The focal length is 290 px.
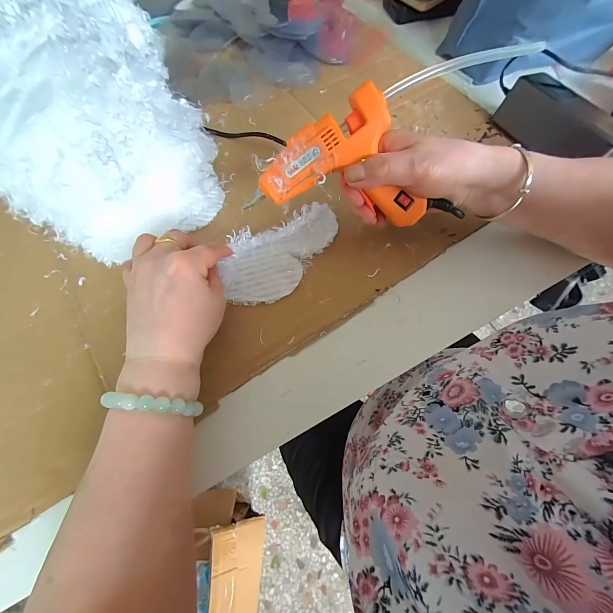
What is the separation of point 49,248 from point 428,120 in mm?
478

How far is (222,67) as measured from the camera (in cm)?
41.7

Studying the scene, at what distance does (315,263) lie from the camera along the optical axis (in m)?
0.292

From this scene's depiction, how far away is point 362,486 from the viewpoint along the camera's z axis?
0.582 ft

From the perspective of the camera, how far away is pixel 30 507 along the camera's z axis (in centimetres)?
22.5

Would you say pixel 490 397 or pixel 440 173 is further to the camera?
pixel 440 173

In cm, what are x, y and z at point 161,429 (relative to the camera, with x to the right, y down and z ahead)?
(-9.3, 7.9, 18.5)

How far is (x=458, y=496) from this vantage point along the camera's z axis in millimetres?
149

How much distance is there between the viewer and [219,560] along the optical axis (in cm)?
65.1

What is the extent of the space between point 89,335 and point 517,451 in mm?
345

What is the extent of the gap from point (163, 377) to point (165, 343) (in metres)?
0.023

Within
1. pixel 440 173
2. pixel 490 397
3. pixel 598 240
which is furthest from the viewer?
pixel 598 240

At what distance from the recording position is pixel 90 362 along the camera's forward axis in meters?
0.266

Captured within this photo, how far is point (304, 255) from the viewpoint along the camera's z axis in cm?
29.3

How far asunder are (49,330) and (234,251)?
0.630 feet

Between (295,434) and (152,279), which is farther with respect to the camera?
(295,434)

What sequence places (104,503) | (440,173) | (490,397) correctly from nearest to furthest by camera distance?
(104,503) → (490,397) → (440,173)

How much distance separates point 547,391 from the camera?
18.6 centimetres

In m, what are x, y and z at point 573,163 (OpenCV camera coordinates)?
(0.226, -0.121, 0.244)

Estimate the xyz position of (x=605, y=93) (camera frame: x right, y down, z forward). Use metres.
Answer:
(0.427, -0.303, 0.412)

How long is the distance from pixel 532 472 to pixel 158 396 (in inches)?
8.47

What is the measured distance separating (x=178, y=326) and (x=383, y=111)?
22.1cm
